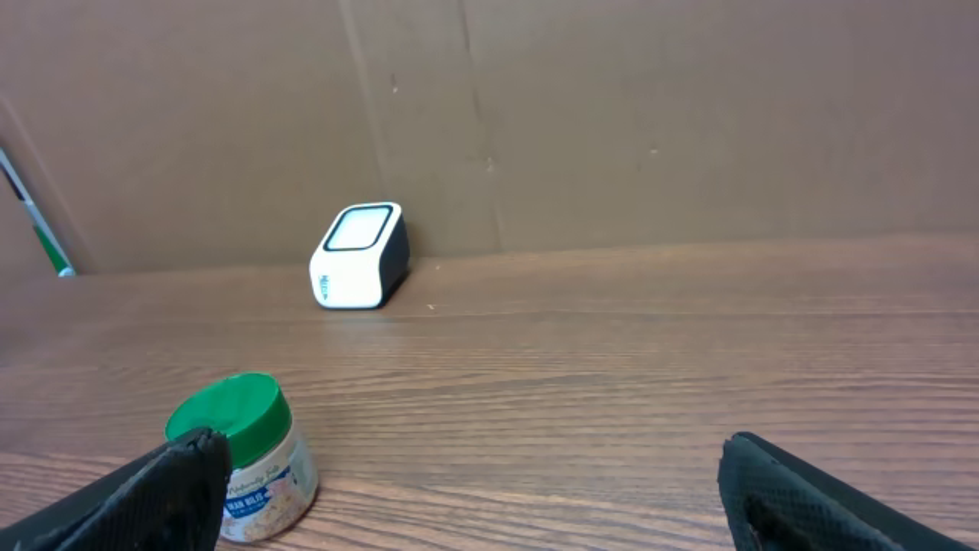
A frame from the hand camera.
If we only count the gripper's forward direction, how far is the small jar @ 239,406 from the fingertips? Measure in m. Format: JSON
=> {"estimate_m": 0.163}
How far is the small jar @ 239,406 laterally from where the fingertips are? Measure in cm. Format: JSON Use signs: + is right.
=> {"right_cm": -14.8}
